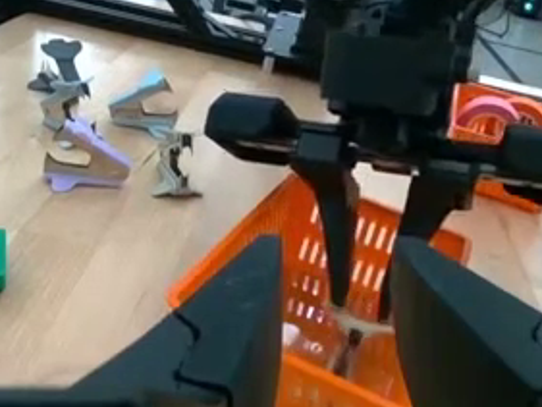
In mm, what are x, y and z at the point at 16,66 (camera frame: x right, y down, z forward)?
(-239, -129, 581)

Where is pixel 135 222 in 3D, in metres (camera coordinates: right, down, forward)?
(-0.086, 0.012, 0.402)

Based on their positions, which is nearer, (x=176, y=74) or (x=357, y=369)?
(x=357, y=369)

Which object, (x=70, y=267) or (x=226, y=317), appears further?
(x=70, y=267)

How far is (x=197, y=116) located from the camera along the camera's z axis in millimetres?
565

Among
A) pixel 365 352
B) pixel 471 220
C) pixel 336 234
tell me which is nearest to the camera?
pixel 336 234

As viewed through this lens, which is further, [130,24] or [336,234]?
[130,24]

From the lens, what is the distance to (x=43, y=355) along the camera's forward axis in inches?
11.63

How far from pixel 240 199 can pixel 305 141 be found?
6.23 inches

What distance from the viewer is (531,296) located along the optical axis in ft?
1.39

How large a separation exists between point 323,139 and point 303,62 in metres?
0.42

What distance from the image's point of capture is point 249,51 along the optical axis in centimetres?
72.0

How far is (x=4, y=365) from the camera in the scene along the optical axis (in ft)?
0.94

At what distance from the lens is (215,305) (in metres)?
0.08

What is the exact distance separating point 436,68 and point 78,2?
58.9 cm

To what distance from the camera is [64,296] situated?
13.07 inches

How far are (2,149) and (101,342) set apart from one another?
8.05 inches

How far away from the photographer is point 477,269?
438 mm

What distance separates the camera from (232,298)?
79mm

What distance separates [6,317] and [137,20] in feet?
1.61

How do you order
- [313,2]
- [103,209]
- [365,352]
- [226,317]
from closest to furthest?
[226,317] < [365,352] < [103,209] < [313,2]

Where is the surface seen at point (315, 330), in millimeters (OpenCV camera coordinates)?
(24, 68, 341)
